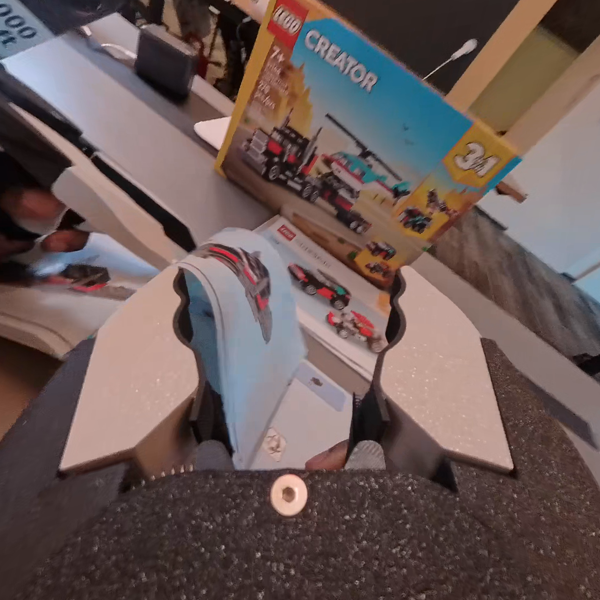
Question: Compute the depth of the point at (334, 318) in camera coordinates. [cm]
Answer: 31.0

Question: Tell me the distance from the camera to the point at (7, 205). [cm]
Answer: 13.0

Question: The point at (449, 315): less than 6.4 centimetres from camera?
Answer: no

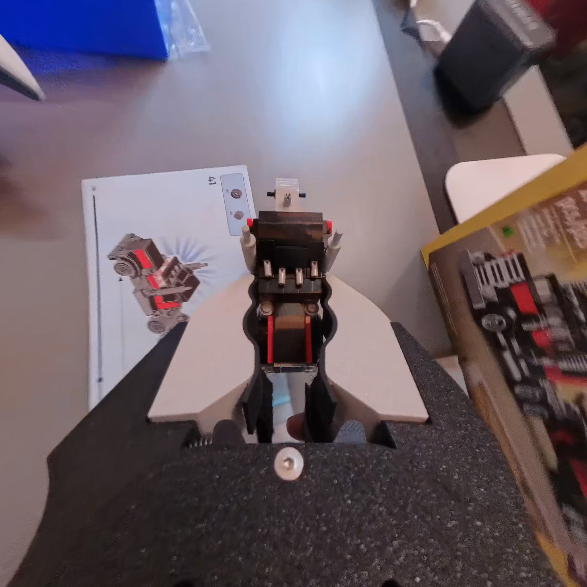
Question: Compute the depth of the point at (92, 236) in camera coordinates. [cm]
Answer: 18.4

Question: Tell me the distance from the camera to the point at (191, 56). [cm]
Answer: 23.2

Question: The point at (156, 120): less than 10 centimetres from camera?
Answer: no

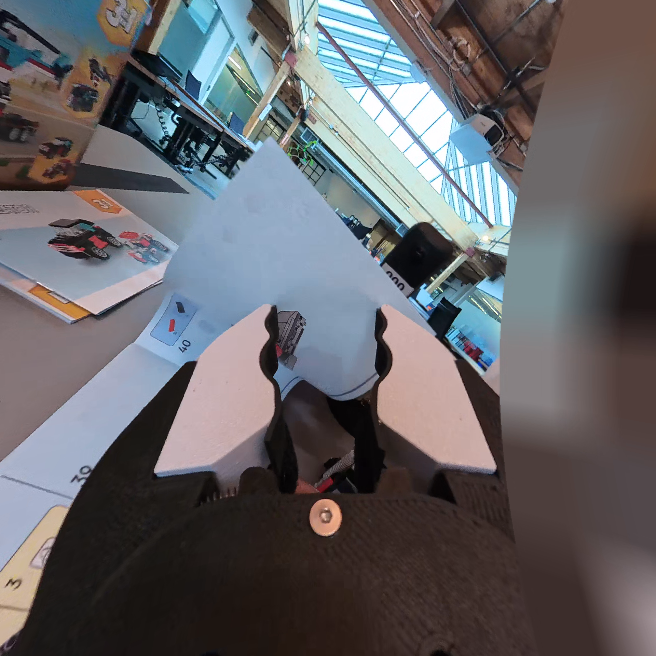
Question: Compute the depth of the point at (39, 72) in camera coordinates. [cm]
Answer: 19.6

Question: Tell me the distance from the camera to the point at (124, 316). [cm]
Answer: 22.1

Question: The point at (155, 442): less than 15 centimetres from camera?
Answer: yes

